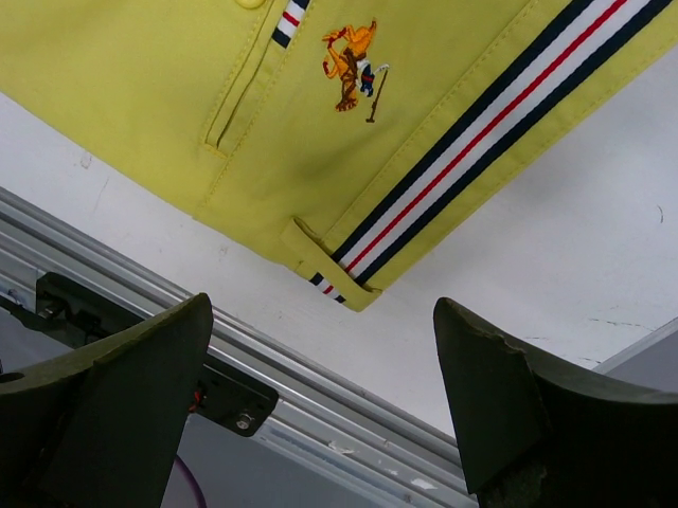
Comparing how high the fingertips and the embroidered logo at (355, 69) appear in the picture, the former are lower.
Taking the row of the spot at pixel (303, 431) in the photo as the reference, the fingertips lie above it.
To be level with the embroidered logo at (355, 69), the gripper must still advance 0.068 m.
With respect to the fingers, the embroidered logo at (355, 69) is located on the right.
